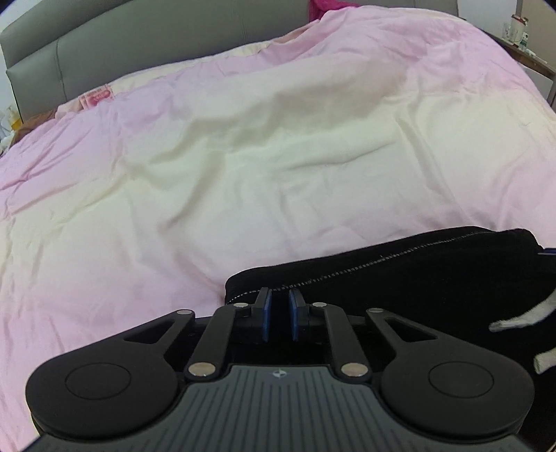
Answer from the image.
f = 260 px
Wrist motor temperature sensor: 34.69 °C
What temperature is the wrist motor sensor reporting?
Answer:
34.69 °C
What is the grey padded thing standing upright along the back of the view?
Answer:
It looks like the headboard of a bed.
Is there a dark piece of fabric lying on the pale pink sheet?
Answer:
Yes, a black piece of fabric is lying on the sheet.
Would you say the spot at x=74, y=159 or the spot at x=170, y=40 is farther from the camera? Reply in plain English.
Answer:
As for the spot at x=74, y=159 and the spot at x=170, y=40, the farther away is the spot at x=170, y=40.
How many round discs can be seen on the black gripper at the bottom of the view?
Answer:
Two discs
